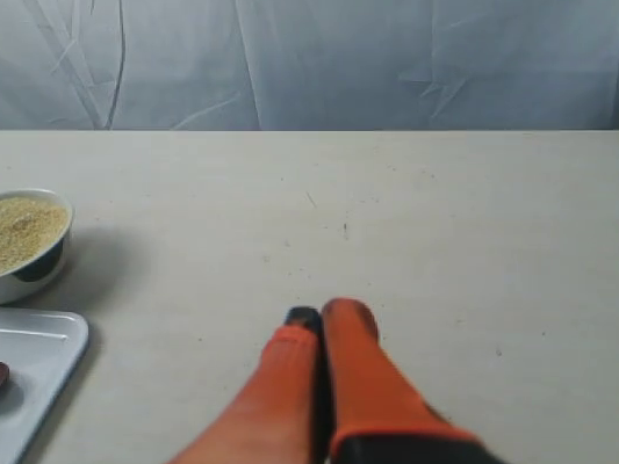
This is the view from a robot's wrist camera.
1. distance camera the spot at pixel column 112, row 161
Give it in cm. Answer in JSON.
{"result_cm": 67.0}
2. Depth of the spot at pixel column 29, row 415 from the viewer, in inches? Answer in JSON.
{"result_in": 16.1}
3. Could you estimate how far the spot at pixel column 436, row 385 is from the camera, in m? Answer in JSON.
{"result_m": 0.403}
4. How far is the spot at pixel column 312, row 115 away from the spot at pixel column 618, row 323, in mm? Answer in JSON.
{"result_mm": 494}
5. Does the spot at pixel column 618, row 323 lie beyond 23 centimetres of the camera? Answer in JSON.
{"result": true}
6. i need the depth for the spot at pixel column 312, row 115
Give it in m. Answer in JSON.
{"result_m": 0.803}
